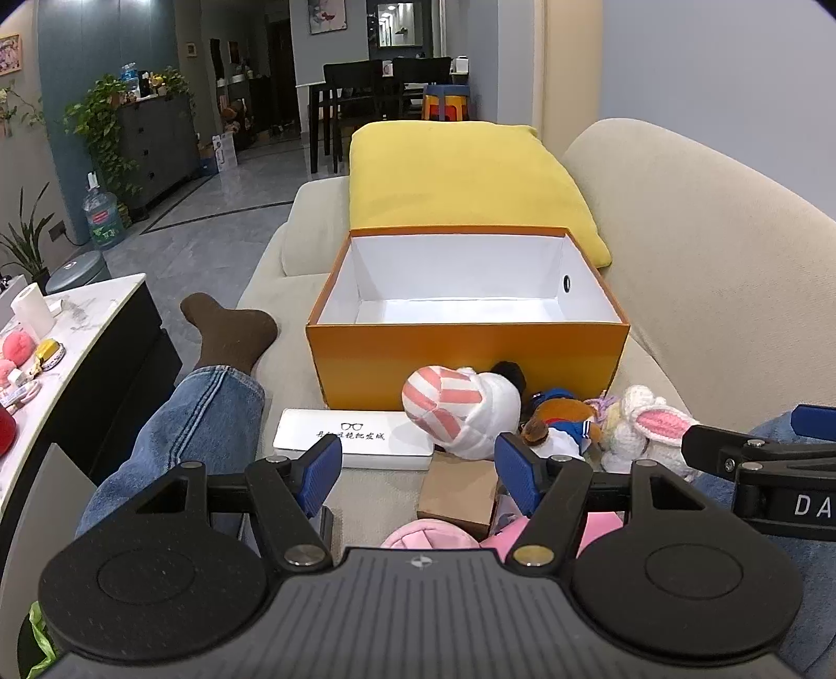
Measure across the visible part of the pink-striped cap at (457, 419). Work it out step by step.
Real size ~ 7.3 cm
Opposite edges: (451, 453), (468, 367)
Apparent size = sqrt((468 - 451)**2 + (453 - 367)**2) = 88 px
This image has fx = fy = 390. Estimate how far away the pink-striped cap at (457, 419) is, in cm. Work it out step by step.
Depth = focal length * real size / apparent size = 390 * 7.3 / 88 = 32.4 cm
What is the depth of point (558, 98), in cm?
179.1
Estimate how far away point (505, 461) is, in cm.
12.4
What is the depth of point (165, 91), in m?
2.251
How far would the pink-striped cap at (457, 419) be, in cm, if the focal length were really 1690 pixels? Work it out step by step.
Depth = focal length * real size / apparent size = 1690 * 7.3 / 88 = 140.2 cm
